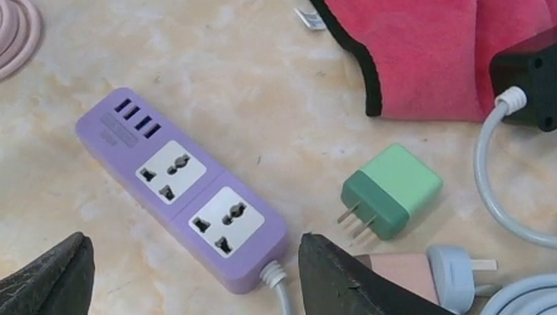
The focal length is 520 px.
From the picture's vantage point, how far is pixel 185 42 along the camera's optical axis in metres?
0.410

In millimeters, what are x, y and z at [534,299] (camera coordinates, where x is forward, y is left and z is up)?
(273, -126, -71)

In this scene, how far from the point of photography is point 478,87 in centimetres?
35.8

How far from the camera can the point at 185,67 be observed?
0.397 metres

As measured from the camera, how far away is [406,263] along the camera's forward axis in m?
0.294

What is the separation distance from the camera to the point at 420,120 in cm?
37.0

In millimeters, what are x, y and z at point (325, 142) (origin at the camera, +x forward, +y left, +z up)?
(363, -31, 10)

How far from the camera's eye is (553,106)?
0.324 meters

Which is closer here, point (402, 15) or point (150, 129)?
point (150, 129)

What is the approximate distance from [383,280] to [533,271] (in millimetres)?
248

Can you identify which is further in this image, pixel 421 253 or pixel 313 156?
pixel 313 156

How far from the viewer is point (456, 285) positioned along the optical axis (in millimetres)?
282

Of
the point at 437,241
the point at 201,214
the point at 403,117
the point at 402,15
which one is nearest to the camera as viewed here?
the point at 201,214

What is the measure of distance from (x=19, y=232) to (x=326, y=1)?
0.285 meters

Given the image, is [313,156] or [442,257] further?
[313,156]

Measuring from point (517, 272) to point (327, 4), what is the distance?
0.232 meters

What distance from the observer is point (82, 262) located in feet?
0.416

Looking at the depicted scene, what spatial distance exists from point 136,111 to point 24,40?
15.3 cm

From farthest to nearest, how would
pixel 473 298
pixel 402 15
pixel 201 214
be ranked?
pixel 402 15
pixel 201 214
pixel 473 298

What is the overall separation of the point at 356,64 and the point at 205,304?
8.07 inches

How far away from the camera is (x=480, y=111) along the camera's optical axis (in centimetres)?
35.9

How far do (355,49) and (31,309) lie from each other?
30.9 centimetres

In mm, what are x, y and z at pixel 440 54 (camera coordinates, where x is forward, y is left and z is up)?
(350, -103, 66)
